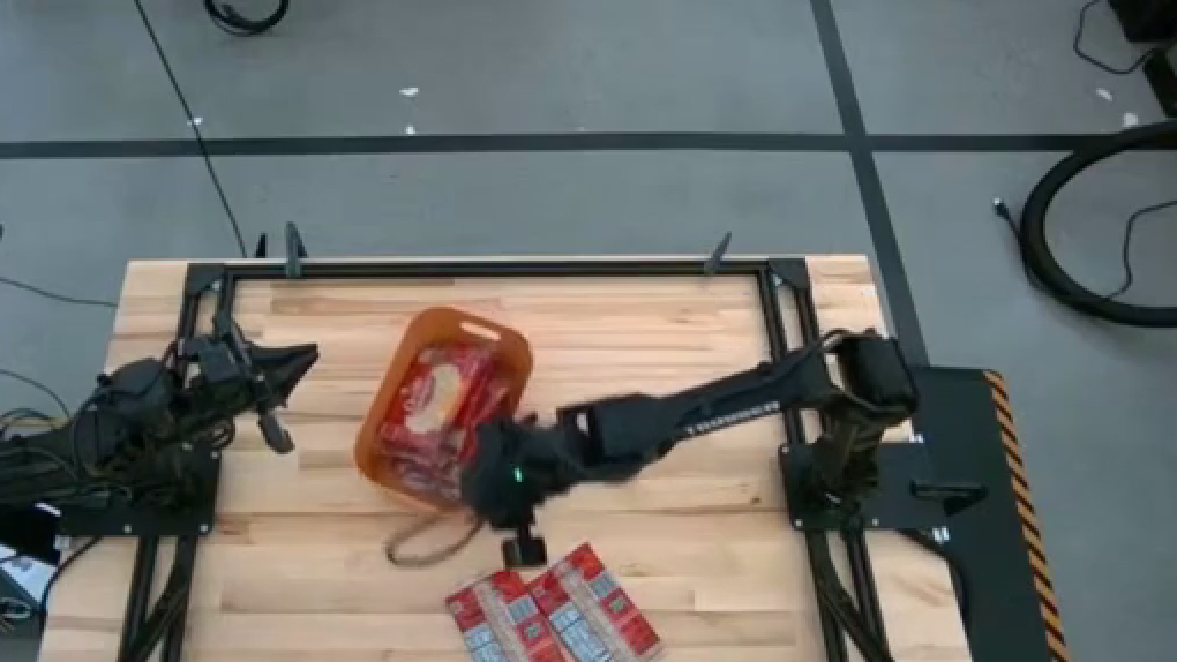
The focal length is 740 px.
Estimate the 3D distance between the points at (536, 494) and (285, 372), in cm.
32.1
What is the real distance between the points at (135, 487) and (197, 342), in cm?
23.3
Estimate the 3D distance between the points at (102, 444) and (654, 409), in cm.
59.8
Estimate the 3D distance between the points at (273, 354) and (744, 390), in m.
0.522
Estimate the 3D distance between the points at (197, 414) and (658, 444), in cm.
50.7
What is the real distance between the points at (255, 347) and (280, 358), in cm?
3.2
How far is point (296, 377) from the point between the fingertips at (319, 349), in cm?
4.2
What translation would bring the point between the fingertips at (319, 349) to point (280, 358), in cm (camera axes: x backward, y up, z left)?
0.9, -1.1, 4.4
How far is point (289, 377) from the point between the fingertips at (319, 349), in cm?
5.0
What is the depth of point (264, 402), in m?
0.837
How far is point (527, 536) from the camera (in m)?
0.819
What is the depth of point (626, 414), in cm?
72.6
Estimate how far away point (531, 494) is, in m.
0.809
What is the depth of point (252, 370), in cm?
86.4
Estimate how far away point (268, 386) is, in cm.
82.9
